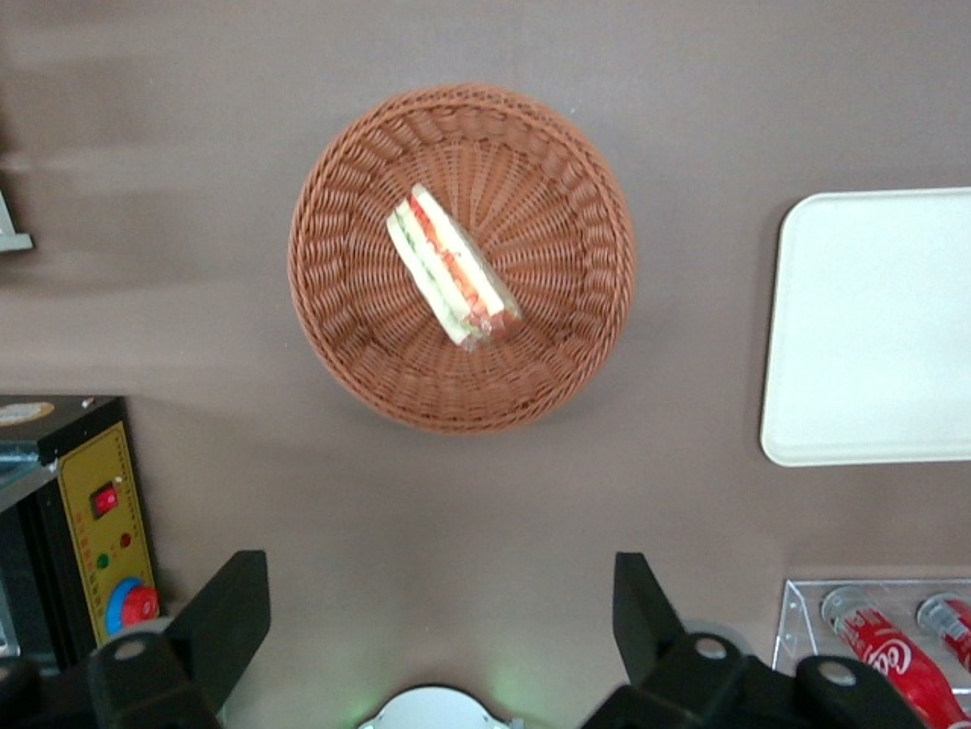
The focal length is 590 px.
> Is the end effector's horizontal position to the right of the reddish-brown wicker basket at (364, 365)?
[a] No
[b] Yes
b
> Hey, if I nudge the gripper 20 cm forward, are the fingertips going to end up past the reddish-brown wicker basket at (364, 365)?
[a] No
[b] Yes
a
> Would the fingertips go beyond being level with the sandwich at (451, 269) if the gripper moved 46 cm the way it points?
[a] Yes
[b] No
a
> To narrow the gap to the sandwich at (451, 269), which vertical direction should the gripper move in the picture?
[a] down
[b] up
b
